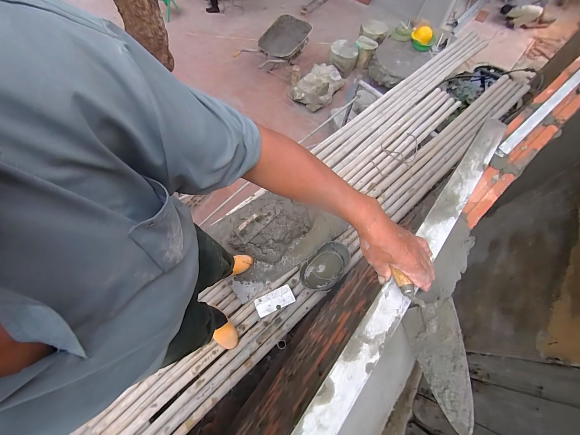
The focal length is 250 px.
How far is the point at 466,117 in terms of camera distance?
7.036 ft

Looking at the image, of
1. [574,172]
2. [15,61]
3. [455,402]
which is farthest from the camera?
[574,172]

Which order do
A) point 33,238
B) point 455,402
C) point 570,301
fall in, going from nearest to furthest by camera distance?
point 33,238 < point 455,402 < point 570,301

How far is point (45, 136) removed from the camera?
5.94 inches

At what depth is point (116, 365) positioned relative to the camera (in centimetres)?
26.8

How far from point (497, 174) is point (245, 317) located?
1.220 meters

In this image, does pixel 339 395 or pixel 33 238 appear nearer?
pixel 33 238

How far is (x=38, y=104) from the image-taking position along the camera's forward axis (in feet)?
0.461

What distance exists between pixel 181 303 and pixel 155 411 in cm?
119.2

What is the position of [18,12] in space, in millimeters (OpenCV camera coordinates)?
(-150, -114, 136)

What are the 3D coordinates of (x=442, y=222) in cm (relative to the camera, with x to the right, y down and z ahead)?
(29.9, 0.9, 48.1)

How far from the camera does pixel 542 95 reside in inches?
28.04

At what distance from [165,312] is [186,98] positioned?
0.888 feet

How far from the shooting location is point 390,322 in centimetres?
40.0

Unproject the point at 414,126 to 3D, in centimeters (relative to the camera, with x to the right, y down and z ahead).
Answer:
(103.6, -75.8, 203.9)

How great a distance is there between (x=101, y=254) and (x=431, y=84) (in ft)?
9.429

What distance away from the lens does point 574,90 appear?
70.7 cm

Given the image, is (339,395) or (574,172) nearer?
(339,395)

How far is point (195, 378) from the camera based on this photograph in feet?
3.930

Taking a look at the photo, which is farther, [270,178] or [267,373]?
[267,373]

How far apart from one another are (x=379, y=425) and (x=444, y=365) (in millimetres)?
132

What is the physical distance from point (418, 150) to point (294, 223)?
123.0 centimetres

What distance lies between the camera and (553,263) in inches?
41.25
